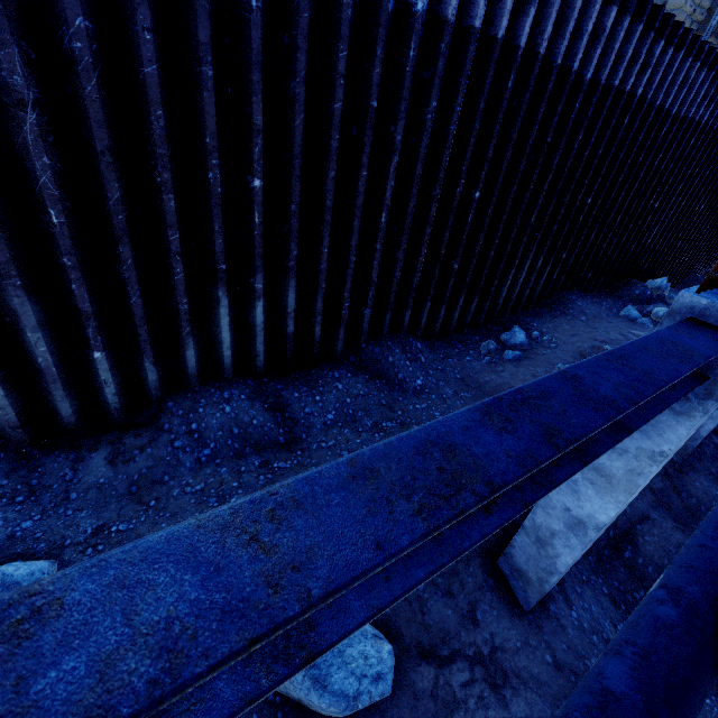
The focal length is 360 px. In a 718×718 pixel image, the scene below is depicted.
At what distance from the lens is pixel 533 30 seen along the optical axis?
5391 mm

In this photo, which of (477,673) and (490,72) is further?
(490,72)

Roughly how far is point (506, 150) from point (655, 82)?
4353 mm

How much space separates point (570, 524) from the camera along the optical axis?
3.95m

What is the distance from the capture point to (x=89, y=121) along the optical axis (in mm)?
3264

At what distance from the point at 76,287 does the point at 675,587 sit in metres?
7.19

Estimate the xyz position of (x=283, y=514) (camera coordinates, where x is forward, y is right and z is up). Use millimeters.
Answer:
(938, -198, -406)

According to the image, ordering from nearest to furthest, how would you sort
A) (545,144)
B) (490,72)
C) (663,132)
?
(490,72)
(545,144)
(663,132)

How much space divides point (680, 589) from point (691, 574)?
1.00 ft

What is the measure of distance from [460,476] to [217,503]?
13.3 ft

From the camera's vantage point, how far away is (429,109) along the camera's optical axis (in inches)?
197

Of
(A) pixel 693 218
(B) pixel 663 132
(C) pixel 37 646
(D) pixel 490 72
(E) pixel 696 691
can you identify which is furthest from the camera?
(A) pixel 693 218

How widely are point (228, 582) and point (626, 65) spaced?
33.5 feet

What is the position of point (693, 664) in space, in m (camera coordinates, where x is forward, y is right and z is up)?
(3.18, 2.97, -2.71)

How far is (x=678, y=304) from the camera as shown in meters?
2.81

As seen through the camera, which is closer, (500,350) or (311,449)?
(311,449)

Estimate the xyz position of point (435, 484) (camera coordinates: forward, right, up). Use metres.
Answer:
(1.09, 0.23, -0.38)

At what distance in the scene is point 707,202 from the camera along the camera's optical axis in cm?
1279

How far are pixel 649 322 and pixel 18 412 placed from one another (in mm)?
13581

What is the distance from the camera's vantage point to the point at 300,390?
6.02m

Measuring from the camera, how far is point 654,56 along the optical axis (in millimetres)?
7004

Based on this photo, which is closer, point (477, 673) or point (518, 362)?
point (477, 673)

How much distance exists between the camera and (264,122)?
13.2ft
